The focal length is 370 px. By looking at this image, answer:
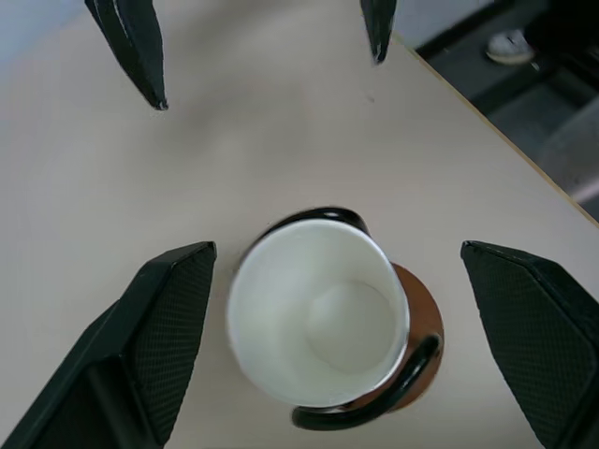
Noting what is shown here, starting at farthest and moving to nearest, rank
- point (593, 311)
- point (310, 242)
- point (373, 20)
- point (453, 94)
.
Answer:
point (453, 94) → point (310, 242) → point (373, 20) → point (593, 311)

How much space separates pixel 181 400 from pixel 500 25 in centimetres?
129.5

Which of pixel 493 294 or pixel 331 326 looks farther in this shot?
pixel 331 326

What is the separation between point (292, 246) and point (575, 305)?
12.5cm

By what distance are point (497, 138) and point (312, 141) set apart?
143mm

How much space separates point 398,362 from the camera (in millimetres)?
142

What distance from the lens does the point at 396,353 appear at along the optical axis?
0.483 ft

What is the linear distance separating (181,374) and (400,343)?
0.318ft

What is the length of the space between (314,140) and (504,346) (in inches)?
10.04

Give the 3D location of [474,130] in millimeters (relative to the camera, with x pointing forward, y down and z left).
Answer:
(280, -73, -133)

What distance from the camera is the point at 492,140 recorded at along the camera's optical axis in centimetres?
27.4

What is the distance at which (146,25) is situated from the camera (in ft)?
0.397

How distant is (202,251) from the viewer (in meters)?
0.093

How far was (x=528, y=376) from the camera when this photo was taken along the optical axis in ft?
0.244

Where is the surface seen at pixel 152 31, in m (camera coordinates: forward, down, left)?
(0.124, -0.067, 0.050)

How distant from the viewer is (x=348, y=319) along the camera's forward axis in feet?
0.785

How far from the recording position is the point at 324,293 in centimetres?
24.7

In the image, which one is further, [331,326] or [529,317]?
[331,326]

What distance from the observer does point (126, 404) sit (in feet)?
0.197

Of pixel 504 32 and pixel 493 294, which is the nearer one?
pixel 493 294

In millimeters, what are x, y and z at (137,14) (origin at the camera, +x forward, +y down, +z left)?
(116, -67, 52)

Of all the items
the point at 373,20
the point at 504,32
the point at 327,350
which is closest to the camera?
the point at 373,20
